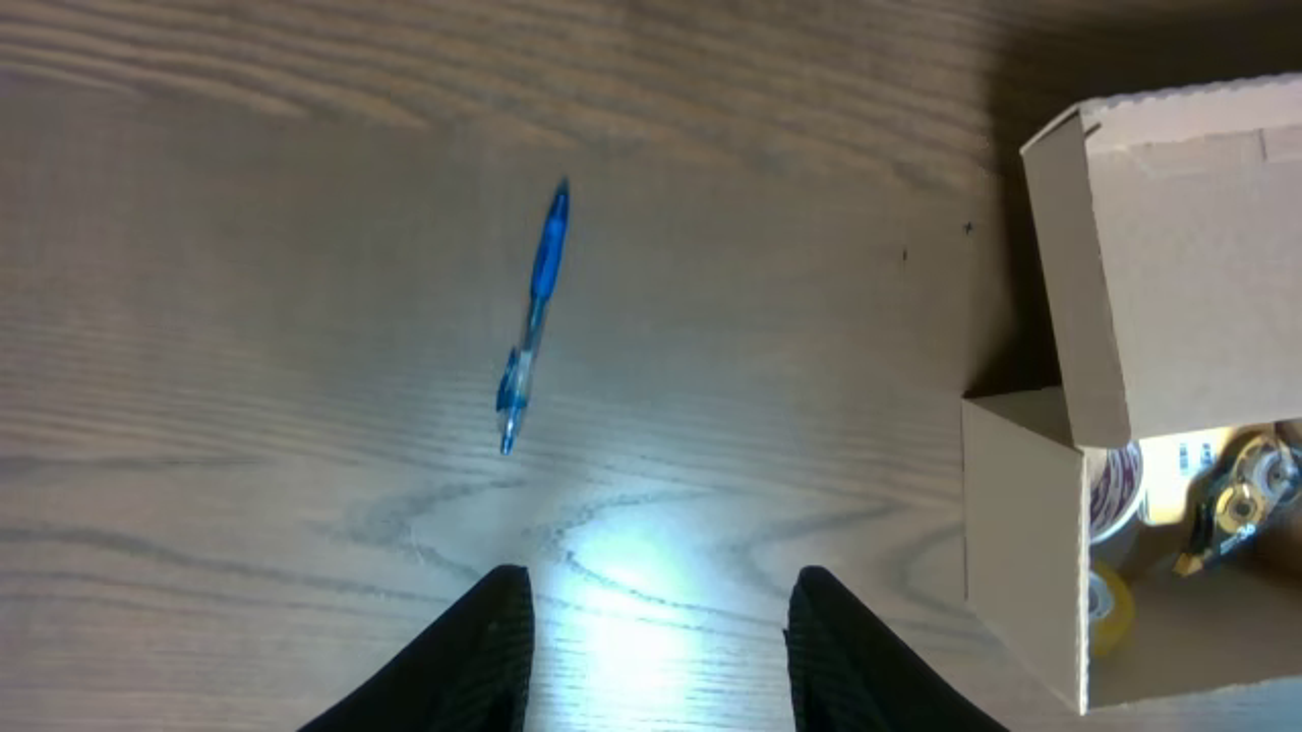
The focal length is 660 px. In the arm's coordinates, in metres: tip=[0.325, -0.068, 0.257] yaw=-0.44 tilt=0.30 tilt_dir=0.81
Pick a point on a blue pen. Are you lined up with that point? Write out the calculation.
Blue pen: at (513, 393)
Spot straight below the gripper: (604, 345)
Offset right in the image ≈ -0.048 m
Offset up in the image ≈ -0.025 m
Image right, in the arm's axes = (cos(yaw), sin(yaw)) = (cos(-0.44), sin(-0.44)) = (0.905, -0.426)
Image up, in the arm's axes = (-sin(yaw), cos(yaw)) = (0.426, 0.905)
Move = offset right × image right + offset up × image up = -0.048 × (0.905, -0.426) + (-0.025) × (0.426, 0.905) = (-0.054, -0.002) m
Target = tip + move = (0.325, -0.068) + (-0.054, -0.002) = (0.271, -0.070) m
Distance to move = √((-0.054)² + (-0.002)²) = 0.054 m
Lined up (within 0.02 m)? 0.054 ≥ 0.02, so no
